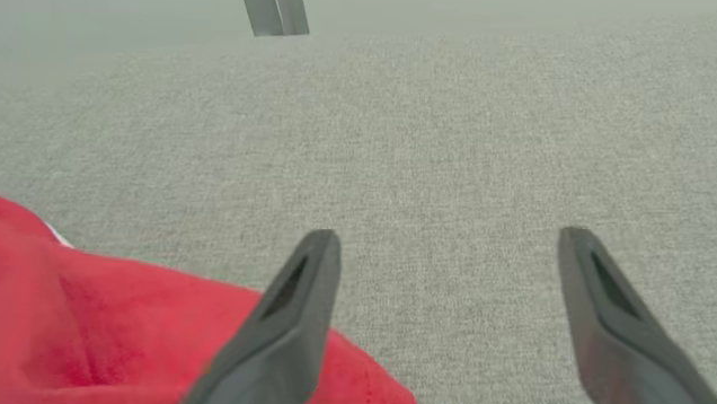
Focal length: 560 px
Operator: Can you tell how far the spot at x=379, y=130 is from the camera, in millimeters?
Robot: Depth: 298mm.
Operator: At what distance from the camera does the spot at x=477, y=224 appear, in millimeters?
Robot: 236mm.
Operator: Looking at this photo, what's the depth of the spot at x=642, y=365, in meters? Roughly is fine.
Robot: Maybe 0.07m.
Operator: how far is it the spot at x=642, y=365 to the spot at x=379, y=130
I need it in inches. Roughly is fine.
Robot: I get 9in.
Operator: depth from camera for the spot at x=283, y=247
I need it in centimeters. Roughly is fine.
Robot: I'd estimate 24cm.
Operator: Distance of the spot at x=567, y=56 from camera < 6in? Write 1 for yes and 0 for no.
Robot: 0
